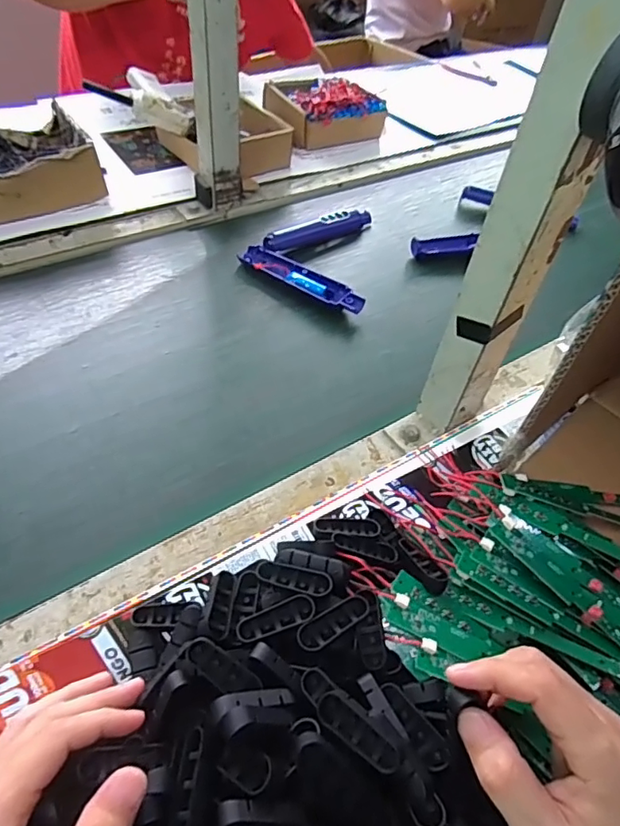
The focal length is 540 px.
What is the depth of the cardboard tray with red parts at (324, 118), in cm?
92.3
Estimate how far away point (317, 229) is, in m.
0.70
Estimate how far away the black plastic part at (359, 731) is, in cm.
27.4
